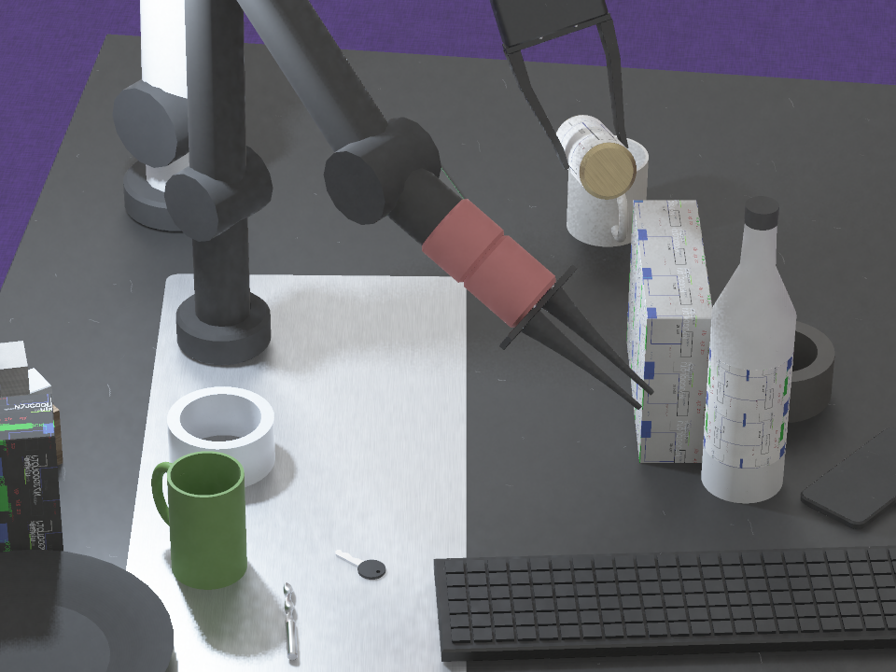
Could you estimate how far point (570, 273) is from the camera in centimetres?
290.0

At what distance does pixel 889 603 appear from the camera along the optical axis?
2.867 m

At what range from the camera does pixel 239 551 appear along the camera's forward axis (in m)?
2.897

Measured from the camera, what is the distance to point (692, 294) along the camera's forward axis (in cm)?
300.4

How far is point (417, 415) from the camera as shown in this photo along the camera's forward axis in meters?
3.123

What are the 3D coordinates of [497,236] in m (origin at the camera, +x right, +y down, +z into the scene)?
(0.044, -0.087, 2.852)

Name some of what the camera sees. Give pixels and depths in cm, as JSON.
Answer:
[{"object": "mug", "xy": [204, 518], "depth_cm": 285.7}]

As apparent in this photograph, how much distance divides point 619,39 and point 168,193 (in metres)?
2.228

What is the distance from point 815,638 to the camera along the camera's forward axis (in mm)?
2831

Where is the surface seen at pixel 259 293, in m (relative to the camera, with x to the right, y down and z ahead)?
(-0.190, -0.043, 3.295)

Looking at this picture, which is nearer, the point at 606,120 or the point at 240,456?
the point at 240,456

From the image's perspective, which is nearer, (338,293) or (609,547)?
(609,547)

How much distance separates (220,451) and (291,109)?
70.0 cm

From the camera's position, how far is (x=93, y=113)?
3588mm

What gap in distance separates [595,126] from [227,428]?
1.480 feet

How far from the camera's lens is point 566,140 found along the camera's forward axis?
3.035m

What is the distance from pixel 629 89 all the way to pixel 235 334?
680mm

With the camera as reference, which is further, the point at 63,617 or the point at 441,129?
the point at 441,129
